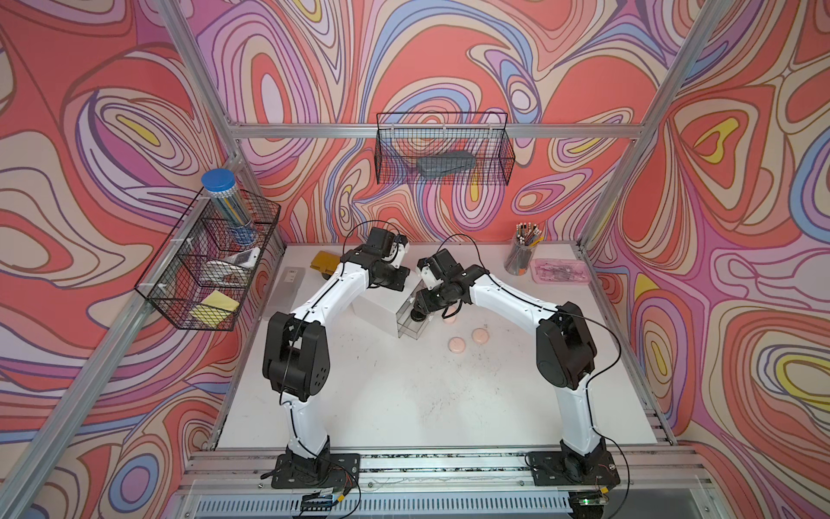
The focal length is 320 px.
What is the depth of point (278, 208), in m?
0.869
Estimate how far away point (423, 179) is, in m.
1.072
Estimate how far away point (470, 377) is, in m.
0.897
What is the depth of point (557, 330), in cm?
53.1
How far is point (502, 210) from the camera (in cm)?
116.1
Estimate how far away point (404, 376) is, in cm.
90.2
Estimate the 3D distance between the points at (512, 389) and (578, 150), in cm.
75.5
